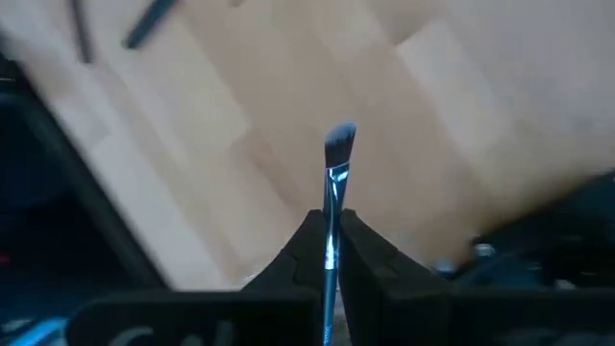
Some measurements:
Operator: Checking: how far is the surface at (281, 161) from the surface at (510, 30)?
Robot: 0.225 meters
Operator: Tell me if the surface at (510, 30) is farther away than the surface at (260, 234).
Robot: no
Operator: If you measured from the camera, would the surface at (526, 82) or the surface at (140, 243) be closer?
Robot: the surface at (526, 82)
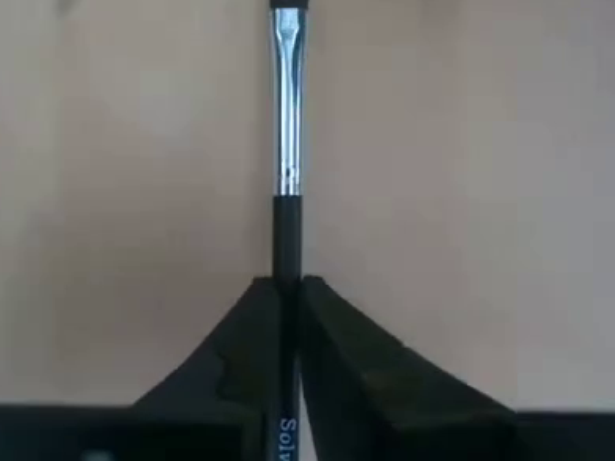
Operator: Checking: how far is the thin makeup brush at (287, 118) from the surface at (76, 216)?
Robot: 0.052 meters
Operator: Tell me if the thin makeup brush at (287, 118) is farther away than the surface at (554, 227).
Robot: no
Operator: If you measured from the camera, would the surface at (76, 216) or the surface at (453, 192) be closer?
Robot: the surface at (76, 216)
